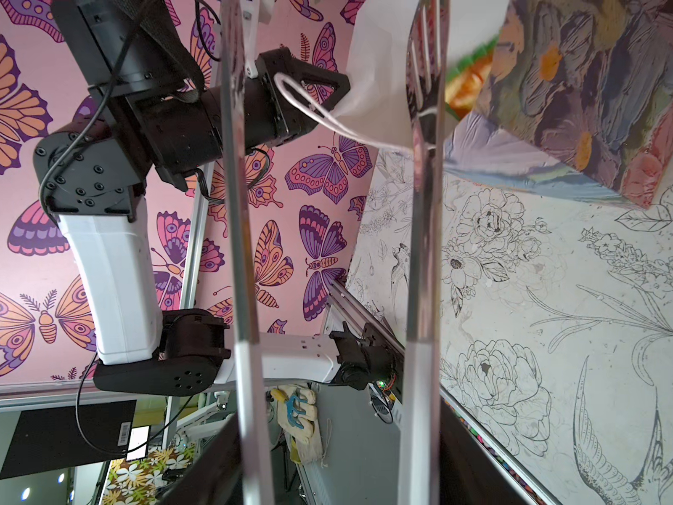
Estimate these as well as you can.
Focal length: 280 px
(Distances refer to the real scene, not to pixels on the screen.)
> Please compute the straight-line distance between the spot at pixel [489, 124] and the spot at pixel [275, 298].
72.8 cm.
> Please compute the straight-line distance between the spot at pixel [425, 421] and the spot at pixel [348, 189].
76.6 cm.
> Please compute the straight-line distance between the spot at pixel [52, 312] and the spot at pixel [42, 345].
7.6 cm.
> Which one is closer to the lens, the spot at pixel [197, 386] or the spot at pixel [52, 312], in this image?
The spot at pixel [197, 386].
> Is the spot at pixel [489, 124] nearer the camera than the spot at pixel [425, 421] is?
Nope.
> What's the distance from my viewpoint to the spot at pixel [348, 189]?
80.3 cm.
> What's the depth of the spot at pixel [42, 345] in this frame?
62.4 cm.
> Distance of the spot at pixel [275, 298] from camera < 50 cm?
Nope.
